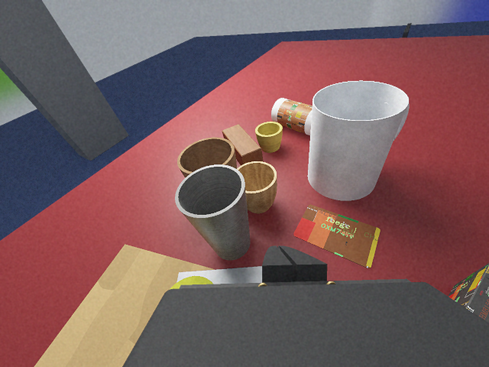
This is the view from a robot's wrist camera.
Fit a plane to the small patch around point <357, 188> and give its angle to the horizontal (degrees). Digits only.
90
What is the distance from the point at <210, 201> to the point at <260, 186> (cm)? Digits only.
9.1
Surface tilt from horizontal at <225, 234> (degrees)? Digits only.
84
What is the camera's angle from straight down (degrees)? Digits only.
45
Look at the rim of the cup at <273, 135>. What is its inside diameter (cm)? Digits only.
3.8
